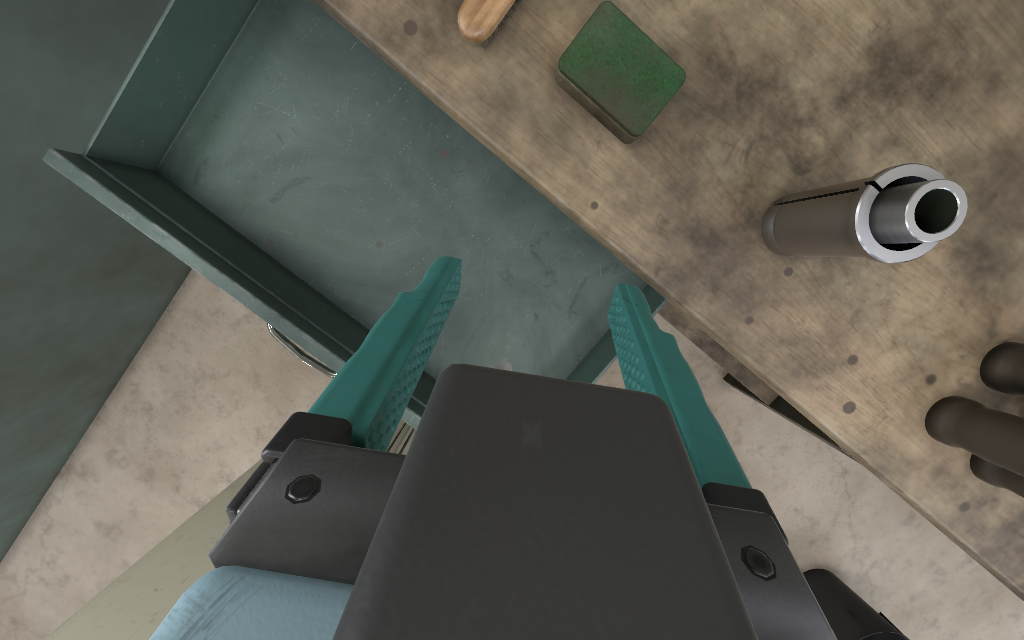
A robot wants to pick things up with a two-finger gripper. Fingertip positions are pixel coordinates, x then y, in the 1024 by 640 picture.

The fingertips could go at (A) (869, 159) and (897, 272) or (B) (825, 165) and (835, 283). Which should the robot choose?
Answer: A

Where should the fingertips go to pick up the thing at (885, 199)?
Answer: [[881, 270], [889, 158]]

